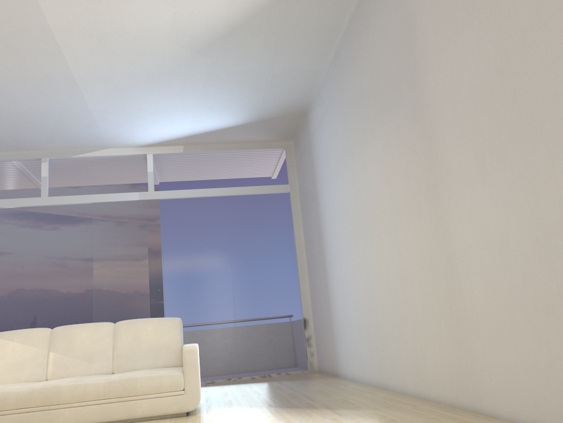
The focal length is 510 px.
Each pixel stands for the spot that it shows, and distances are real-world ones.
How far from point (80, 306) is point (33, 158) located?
6088mm

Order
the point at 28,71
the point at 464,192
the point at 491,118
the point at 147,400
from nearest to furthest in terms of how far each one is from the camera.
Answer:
the point at 491,118 → the point at 464,192 → the point at 147,400 → the point at 28,71

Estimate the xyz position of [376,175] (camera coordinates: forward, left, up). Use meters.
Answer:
(4.66, -0.86, 0.32)

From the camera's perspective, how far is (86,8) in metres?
4.62

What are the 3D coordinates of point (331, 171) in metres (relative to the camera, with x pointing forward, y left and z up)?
(6.14, -0.60, 0.48)

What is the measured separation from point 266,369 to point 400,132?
461cm

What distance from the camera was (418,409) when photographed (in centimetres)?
349

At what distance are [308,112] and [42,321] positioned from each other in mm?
8603

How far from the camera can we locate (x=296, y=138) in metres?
8.03

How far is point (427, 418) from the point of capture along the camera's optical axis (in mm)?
3149

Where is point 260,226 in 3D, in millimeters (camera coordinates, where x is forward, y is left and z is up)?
(7955, 318, -237)

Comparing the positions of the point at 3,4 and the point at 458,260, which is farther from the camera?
the point at 3,4

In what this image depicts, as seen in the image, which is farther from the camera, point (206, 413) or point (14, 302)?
point (14, 302)

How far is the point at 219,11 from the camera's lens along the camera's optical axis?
15.9 feet

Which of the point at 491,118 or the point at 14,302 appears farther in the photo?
the point at 14,302

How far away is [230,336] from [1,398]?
12.4 feet

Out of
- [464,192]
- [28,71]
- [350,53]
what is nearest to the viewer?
[464,192]

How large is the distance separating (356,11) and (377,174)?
161 centimetres

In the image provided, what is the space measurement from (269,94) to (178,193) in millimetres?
2244

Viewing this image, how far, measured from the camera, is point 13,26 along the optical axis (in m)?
4.76

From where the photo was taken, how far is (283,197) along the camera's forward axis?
320 inches

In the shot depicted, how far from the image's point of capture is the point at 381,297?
15.5ft

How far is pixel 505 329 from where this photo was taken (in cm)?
282
